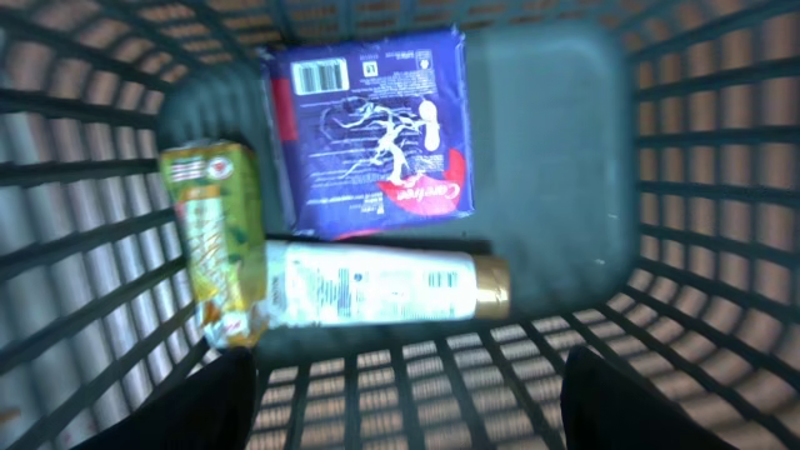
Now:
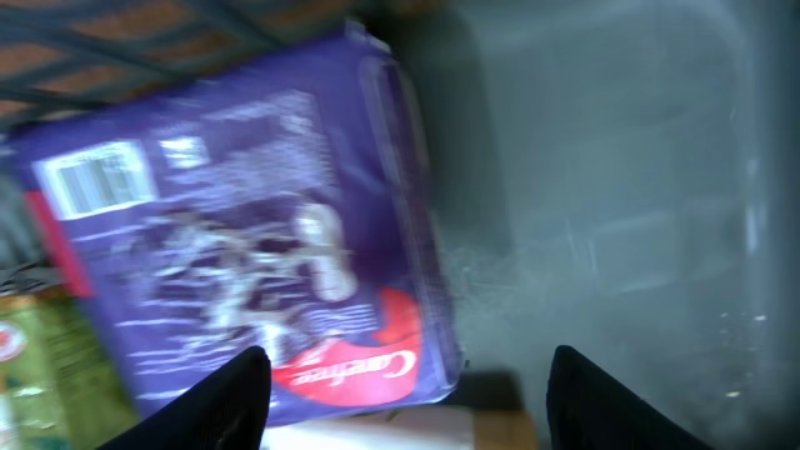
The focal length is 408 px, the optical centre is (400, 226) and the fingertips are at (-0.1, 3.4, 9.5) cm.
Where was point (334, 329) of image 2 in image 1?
[422, 169]
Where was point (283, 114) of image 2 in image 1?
[418, 58]
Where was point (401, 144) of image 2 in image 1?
[465, 82]
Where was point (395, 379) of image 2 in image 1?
[449, 200]
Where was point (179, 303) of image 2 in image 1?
[358, 139]
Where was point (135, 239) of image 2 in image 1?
[337, 107]
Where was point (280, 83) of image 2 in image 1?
[420, 45]
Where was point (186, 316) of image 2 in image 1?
[361, 147]
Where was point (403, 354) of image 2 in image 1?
[454, 186]
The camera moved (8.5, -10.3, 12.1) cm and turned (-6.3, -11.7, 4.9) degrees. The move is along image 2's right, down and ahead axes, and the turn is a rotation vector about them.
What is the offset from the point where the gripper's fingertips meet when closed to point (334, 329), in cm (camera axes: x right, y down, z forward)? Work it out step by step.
In image 1: (422, 169)
Lens distortion: small
With the camera's turn undone = (422, 169) rotated by (6.3, 11.7, -4.9) degrees = (502, 114)
Shift in y = 114 - 329 = -215 px
Pixels from centre = 114 - 226 = -112 px
Depth = (focal length * move down - pixels from centre * move ahead) / shift = (408 * (-10.3) - (-112) * 12.1) / (-215) = (-4202.4 - (-1355.2)) / (-215) = -2847.2 / (-215) = 13.2 cm
Right of the camera = (x - centre x) * depth / focal length = (334 - 400) * 13.2 / 408 = -2.1 cm
Down from the camera = (y - centre y) * depth / focal length = (329 - 226) * 13.2 / 408 = 3.3 cm
Offset = (right, down, depth) - fingertips = (-2.1, 3.3, 13.2) - (-0.1, 3.4, 9.5) = (-2.0, -0.1, 3.7) cm
Is that point where the fingertips would close? no
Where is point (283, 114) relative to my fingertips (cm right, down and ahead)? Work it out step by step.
In image 1: (418, 58)
Lens distortion: small
With the camera's turn undone = (418, 58) rotated by (6.3, 11.7, -4.9) degrees = (489, -8)
Shift in x = 489 - 283 = 206 px
Pixels from centre = 489 - 400 = 89 px
Depth = (focal length * move right - pixels from centre * move ahead) / shift = (408 * 8.5 - 89 * 12.1) / 206 = (3468 - 1076.9) / 206 = 2391.1 / 206 = 11.6 cm
Right of the camera = (x - centre x) * depth / focal length = (283 - 400) * 11.6 / 408 = -3.3 cm
Down from the camera = (y - centre y) * depth / focal length = (114 - 226) * 11.6 / 408 = -3.2 cm
Offset = (right, down, depth) - fingertips = (-3.3, -3.2, 11.6) - (-0.1, 3.4, 9.5) = (-3.2, -6.6, 2.1) cm
Is that point where the fingertips would close? no
